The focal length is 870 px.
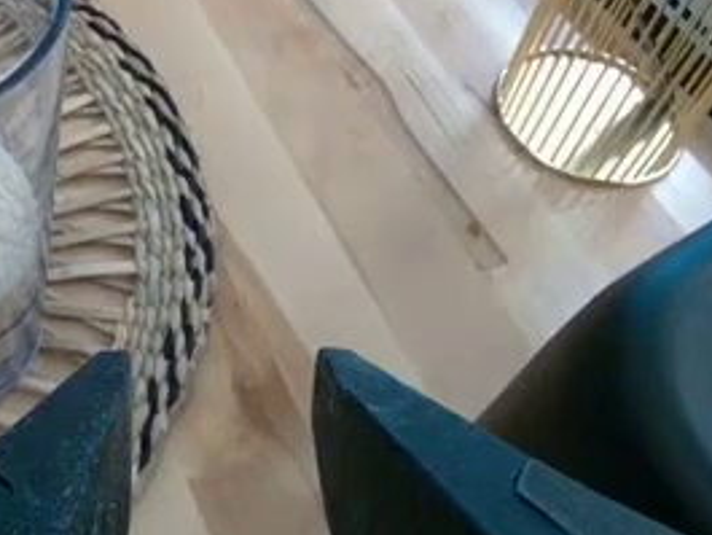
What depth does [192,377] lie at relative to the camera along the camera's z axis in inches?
11.37

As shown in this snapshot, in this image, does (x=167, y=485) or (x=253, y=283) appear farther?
(x=253, y=283)

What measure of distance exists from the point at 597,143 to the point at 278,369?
0.16 m

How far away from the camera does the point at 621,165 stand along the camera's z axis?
375 millimetres

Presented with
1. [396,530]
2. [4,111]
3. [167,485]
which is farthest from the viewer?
[167,485]

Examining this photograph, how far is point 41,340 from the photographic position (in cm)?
28.0

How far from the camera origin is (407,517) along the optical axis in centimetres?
8.4

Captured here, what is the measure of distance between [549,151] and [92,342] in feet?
0.66

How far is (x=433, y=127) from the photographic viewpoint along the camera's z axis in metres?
0.38

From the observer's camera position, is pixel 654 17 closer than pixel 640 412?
No

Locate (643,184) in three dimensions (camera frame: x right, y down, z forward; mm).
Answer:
(112, -34, 384)

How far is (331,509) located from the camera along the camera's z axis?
0.10 metres

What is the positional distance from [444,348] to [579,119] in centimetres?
11.2

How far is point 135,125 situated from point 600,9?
17.4cm

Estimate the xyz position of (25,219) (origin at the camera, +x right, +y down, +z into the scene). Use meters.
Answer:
(-0.078, -0.012, 0.200)

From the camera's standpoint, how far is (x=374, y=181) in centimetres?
35.7

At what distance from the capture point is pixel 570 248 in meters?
0.36

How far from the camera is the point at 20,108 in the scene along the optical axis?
0.16m

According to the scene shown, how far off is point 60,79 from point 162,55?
0.677 feet

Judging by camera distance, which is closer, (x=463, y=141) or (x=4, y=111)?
(x=4, y=111)

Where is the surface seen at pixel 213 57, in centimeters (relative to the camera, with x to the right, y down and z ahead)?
(-6.2, -9.2, 37.9)

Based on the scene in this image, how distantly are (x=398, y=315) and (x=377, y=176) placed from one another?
0.06m

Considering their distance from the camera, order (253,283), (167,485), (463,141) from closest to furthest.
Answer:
(167,485) < (253,283) < (463,141)
